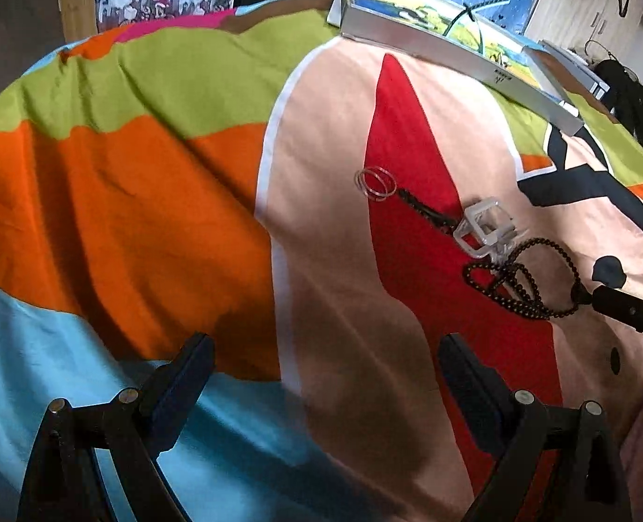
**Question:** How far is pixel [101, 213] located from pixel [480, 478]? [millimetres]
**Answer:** Around 274 mm.

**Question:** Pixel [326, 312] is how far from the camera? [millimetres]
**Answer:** Around 140 mm.

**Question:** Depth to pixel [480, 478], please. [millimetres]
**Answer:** Around 109 mm.

